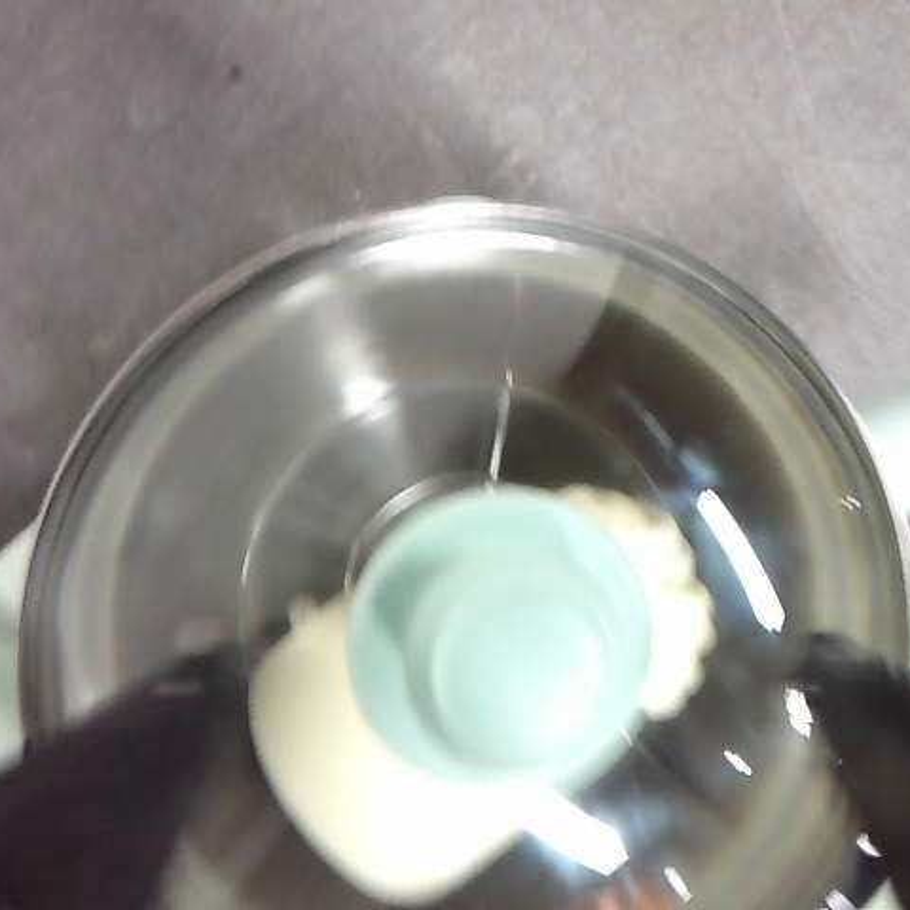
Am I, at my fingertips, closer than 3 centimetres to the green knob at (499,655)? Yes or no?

yes

